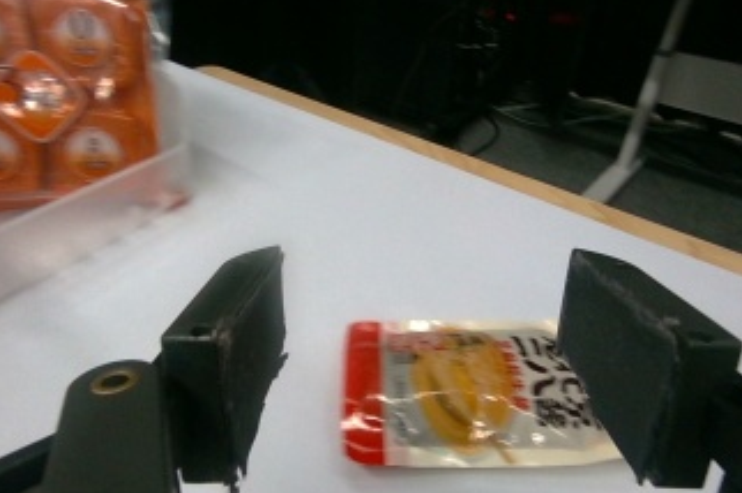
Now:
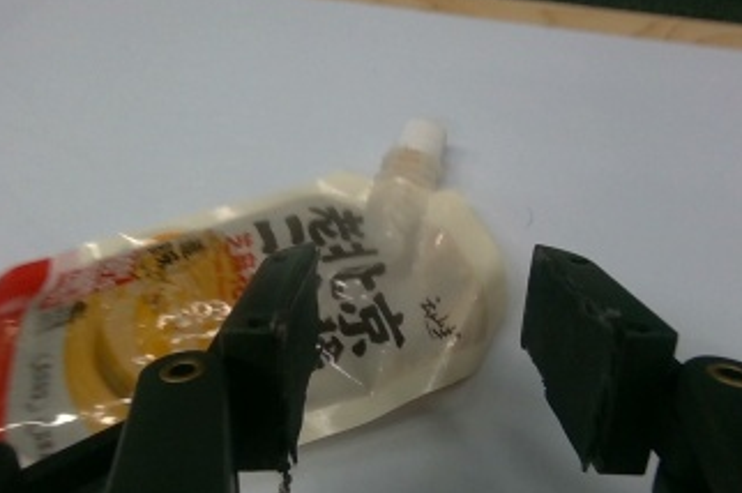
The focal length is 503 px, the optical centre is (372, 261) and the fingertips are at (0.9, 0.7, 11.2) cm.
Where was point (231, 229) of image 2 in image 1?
[496, 335]
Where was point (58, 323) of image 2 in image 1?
[404, 361]
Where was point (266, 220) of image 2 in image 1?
[517, 336]
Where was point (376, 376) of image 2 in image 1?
[585, 442]
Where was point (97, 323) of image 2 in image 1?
[429, 368]
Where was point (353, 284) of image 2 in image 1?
[573, 387]
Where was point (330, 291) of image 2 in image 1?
[561, 388]
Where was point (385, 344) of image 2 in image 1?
[590, 427]
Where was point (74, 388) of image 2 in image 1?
[420, 399]
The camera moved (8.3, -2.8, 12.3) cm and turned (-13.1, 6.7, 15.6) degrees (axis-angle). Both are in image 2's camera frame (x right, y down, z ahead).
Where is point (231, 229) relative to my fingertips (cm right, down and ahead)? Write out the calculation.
In image 1: (496, 335)
Lens distortion: small
With the camera's turn undone = (496, 335) rotated by (13.1, -6.7, -15.6) degrees = (435, 193)
Disparity in x = 435 − 231 = 204 px
Pixels from centre = 435 − 372 = 63 px
Depth = (focal length × move right − pixels from centre × move ahead) / disparity = (503 × 8.3 − 63 × 12.3) / 204 = (4174.9 − 774.9) / 204 = 3400 / 204 = 16.7 cm
Right of the camera = (x − centre x) × depth / focal length = (231 − 372) × 16.7 / 503 = -4.7 cm
Down from the camera = (y − centre y) × depth / focal length = (229 − 261) × 16.7 / 503 = -1.1 cm
Offset = (right, down, depth) − fingertips = (-4.7, -1.1, 16.7) − (0.9, 0.7, 11.2) = (-5.6, -1.8, 5.5) cm
Between the fingers? no
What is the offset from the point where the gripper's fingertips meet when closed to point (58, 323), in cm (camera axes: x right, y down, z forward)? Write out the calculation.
In image 1: (404, 361)
Lens distortion: small
With the camera's turn undone = (404, 361) rotated by (13.1, -6.7, -15.6) degrees = (355, 242)
Disparity in x = 355 − 58 = 297 px
Pixels from centre = 355 − 372 = -17 px
Depth = (focal length × move right − pixels from centre × move ahead) / disparity = (503 × 8.3 − (-17) × 12.3) / 297 = (4174.9 − (-209.1)) / 297 = 4384 / 297 = 14.8 cm
Right of the camera = (x − centre x) × depth / focal length = (58 − 372) × 14.8 / 503 = -9.2 cm
Down from the camera = (y − centre y) × depth / focal length = (323 − 261) × 14.8 / 503 = 1.8 cm
Offset = (right, down, depth) − fingertips = (-9.2, 1.8, 14.8) − (0.9, 0.7, 11.2) = (-10.1, 1.1, 3.6) cm
Between the fingers? no
